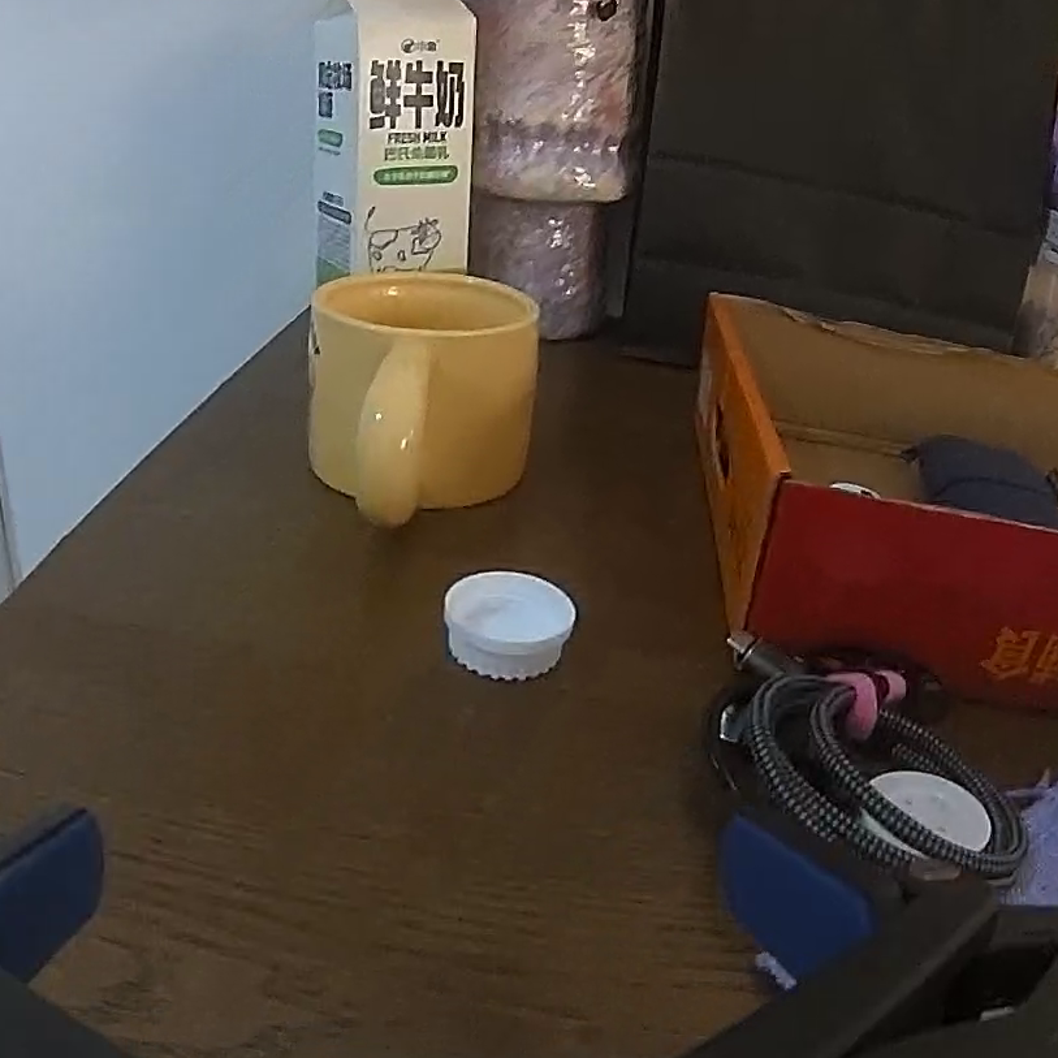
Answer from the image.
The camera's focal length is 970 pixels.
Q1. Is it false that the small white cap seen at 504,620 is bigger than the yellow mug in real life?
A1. yes

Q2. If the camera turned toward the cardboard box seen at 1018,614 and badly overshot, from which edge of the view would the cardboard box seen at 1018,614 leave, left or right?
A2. left

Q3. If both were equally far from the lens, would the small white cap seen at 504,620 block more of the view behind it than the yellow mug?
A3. no

